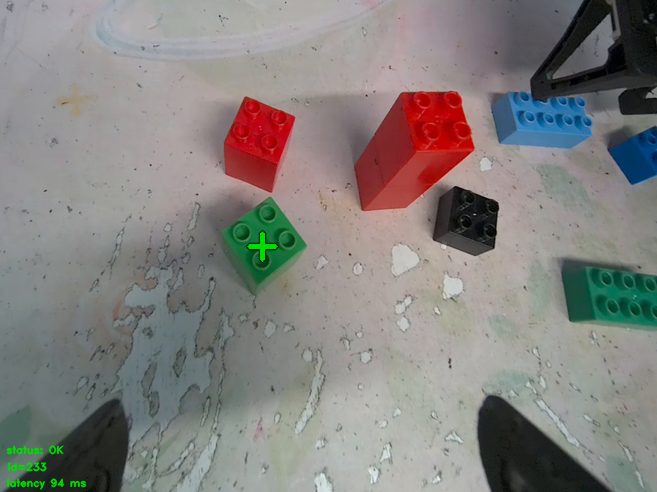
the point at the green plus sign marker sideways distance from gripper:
Left 2.0 cm.
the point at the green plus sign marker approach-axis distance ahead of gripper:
8.9 cm.
